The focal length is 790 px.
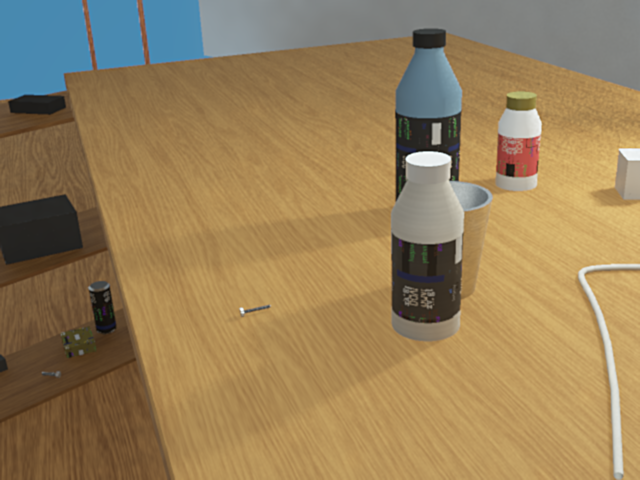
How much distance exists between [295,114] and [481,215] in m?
0.611

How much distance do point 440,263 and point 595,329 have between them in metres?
0.131

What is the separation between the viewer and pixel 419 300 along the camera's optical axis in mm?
555

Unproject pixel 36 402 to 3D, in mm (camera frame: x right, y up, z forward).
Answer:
(-646, -370, 1795)

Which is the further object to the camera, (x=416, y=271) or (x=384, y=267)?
(x=384, y=267)

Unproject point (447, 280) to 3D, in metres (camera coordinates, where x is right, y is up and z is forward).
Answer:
(0.089, -0.028, 0.551)

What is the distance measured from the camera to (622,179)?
804 mm

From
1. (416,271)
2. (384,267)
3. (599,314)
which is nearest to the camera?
(416,271)

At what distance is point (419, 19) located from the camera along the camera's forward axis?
4.121 meters

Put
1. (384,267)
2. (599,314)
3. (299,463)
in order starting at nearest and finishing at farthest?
(299,463), (599,314), (384,267)

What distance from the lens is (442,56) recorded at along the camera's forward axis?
2.341ft

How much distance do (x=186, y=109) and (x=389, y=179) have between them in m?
0.451

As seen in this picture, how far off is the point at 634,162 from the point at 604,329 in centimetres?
28.4

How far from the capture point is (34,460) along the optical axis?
1.624 m

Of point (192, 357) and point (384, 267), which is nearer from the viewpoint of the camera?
point (192, 357)

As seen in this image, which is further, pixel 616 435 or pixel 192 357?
pixel 192 357

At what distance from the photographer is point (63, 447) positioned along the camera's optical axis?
65.29 inches

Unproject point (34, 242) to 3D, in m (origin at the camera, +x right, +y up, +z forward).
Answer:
(-0.635, -0.006, 1.753)

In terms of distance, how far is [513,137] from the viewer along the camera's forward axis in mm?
814

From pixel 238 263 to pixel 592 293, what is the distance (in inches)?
11.74

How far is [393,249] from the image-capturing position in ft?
1.832

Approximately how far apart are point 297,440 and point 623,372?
0.223 meters

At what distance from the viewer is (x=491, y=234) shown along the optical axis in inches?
28.94
